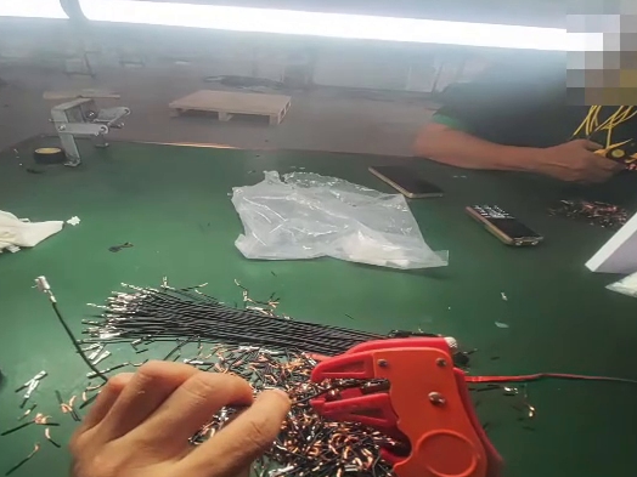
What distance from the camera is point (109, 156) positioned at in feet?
2.43

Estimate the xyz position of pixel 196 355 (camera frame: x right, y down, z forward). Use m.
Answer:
(-0.106, 0.136, 0.322)

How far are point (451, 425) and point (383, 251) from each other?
0.32 metres

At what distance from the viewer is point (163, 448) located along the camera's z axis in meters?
0.13

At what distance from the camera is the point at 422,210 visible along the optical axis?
64.7 cm

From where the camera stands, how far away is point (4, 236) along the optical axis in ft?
1.34

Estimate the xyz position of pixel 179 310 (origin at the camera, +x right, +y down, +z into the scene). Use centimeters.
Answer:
(-13.4, 9.3, 35.7)

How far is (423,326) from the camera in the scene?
0.39 meters

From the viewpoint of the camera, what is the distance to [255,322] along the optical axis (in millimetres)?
354

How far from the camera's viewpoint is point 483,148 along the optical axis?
843mm

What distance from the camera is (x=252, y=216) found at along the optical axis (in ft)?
1.64

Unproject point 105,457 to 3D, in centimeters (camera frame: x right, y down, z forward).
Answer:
(-7.3, 10.1, 12.3)

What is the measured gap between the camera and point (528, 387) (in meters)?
0.34

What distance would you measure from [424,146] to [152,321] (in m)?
0.78
